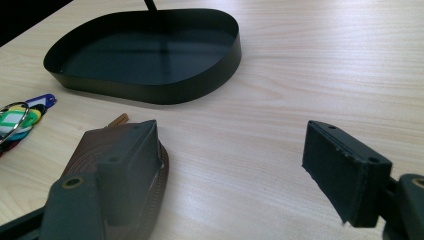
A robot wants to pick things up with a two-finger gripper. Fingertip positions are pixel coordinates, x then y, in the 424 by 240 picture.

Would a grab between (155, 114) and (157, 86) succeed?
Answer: Yes

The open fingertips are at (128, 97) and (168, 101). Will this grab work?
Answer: No

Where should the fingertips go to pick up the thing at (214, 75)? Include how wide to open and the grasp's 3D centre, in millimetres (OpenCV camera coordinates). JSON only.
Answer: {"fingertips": [[141, 117], [153, 82]], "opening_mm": 54, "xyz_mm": [-70, -23, 240]}

